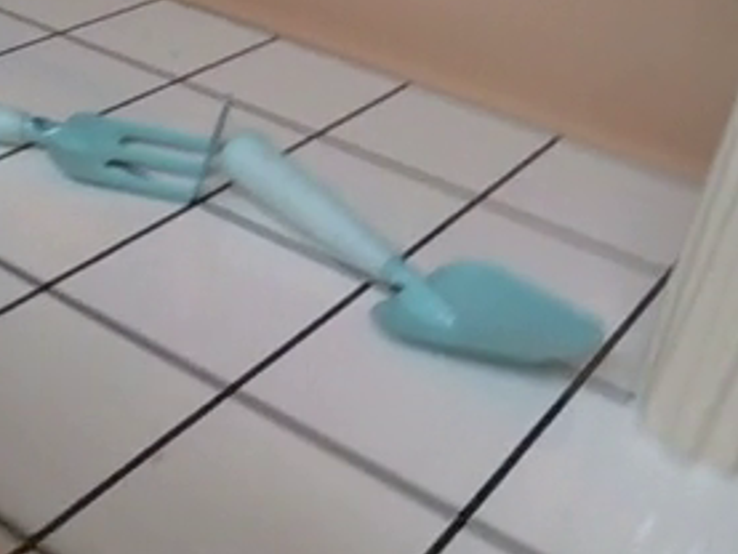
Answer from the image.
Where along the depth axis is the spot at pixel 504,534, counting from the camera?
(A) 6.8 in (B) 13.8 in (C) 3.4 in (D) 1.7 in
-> B
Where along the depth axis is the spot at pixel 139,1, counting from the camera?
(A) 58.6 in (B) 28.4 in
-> B
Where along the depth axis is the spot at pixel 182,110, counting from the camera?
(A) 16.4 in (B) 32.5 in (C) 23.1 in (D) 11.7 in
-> C
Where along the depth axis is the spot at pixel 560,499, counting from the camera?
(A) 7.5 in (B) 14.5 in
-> B
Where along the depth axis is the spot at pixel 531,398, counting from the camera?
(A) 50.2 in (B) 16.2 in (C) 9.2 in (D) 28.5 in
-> B
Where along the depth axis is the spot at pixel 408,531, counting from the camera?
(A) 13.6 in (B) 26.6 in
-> A
